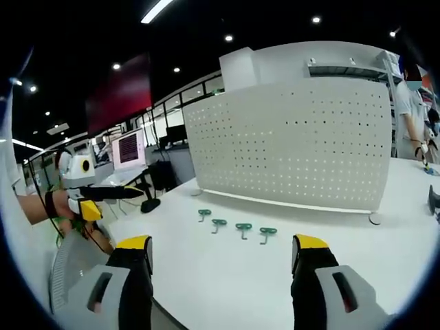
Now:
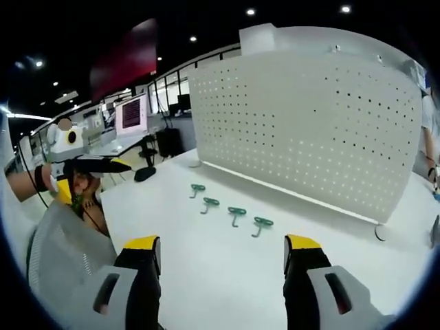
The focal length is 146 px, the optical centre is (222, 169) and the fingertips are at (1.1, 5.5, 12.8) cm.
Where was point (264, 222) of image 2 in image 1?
[269, 231]
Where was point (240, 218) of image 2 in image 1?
[247, 232]
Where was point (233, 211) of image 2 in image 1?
[240, 227]
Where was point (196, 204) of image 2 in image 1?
[205, 226]
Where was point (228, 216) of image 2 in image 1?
[236, 232]
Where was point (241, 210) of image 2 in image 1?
[247, 225]
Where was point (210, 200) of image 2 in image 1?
[218, 221]
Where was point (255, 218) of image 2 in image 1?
[260, 229]
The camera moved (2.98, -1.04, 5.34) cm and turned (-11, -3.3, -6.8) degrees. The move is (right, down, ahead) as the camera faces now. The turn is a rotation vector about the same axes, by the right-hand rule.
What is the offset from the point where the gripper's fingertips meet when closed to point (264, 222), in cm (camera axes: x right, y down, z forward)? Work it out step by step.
In image 1: (269, 231)
Lens distortion: too large to triangulate
Depth ~ 28.8 cm
Right of the camera ~ 9.0 cm
Down from the camera ~ 11.2 cm
From the fingertips = (right, down, depth) - fingertips = (9.0, 11.2, 28.8) - (1.1, 5.5, 12.8) = (7.9, 5.7, 16.0) cm
Would closing now pinch that exact spot? no
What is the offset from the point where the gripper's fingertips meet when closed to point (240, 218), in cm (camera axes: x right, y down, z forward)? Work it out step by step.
In image 1: (247, 232)
Lens distortion: too large to triangulate
Depth ~ 31.7 cm
Right of the camera ~ 4.1 cm
Down from the camera ~ 11.0 cm
From the fingertips = (right, down, depth) - fingertips = (4.1, 11.0, 31.7) - (1.1, 5.5, 12.8) = (3.0, 5.5, 18.9) cm
Would closing now pinch that exact spot? no
